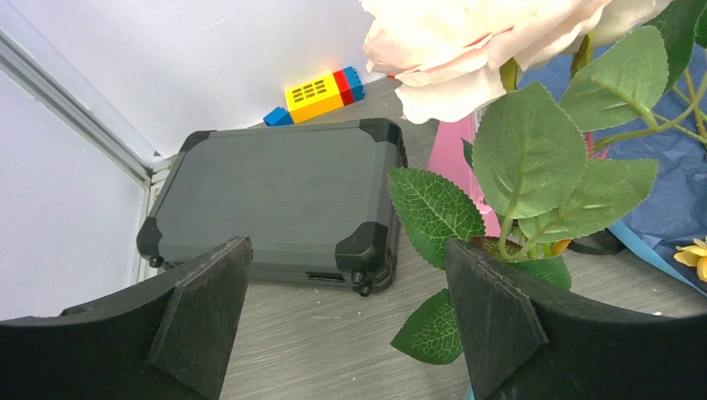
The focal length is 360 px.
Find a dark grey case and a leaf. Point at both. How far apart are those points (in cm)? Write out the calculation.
Dark grey case: at (283, 185), depth ≈ 45.1 cm
Leaf: at (438, 212), depth ≈ 14.3 cm
Difference in the image plane ≈ 12.3 cm
Depth difference = 45.1 - 14.3 = 30.8 cm
Straight-line distance = √(difference in the image plane² + depth difference²) = √(12.3² + 30.8²) = 33.2 cm
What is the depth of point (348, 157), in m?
0.447
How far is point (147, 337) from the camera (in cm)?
7.5
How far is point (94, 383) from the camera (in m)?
0.061
